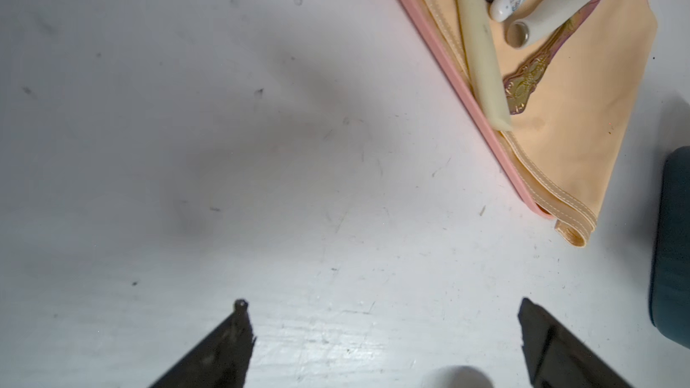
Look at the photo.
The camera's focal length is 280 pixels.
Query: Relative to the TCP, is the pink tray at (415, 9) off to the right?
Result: Yep.
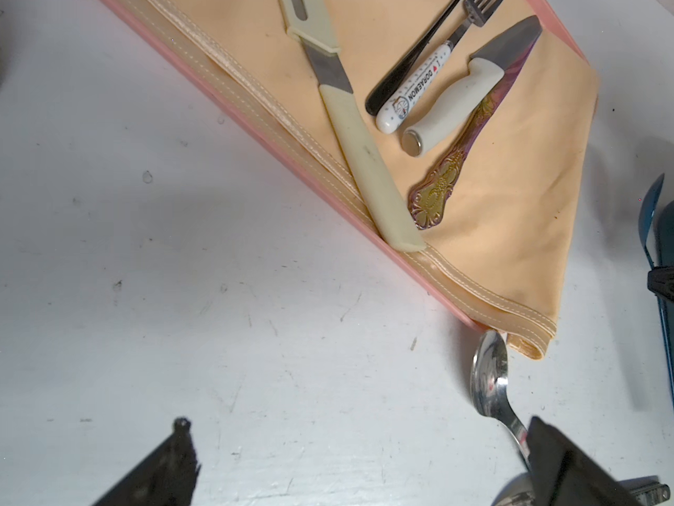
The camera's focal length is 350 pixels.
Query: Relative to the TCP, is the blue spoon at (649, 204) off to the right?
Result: Yep.
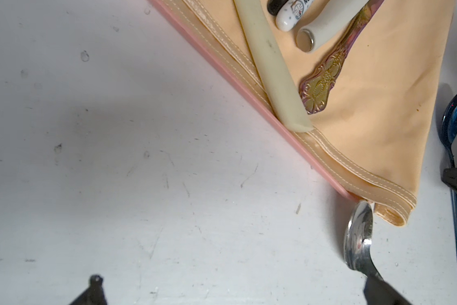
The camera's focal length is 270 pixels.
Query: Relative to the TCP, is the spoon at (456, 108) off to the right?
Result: Yep.
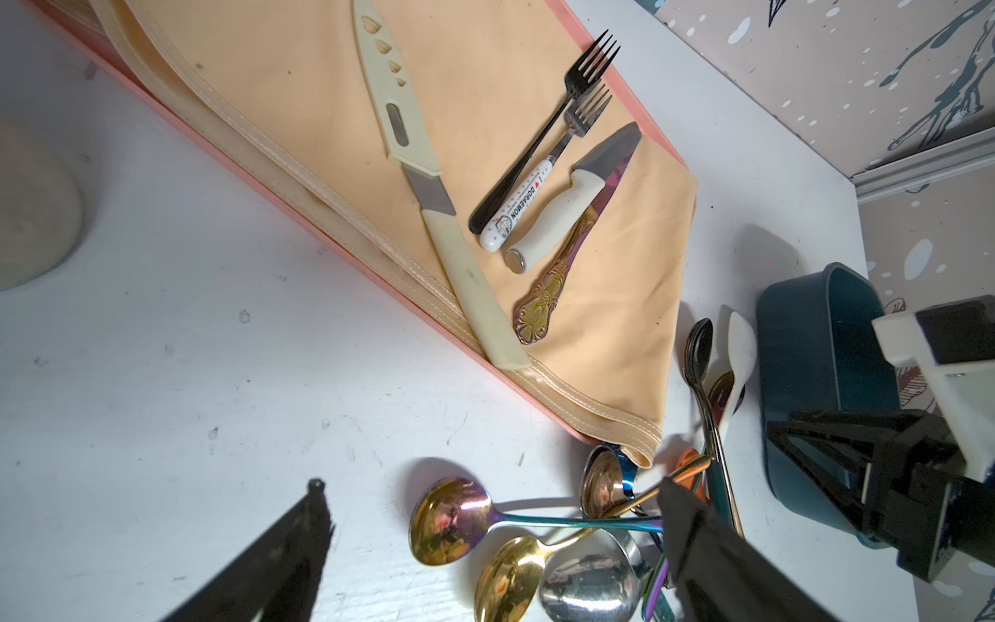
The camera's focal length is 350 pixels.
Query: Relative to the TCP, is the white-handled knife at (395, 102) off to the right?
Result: Nope.
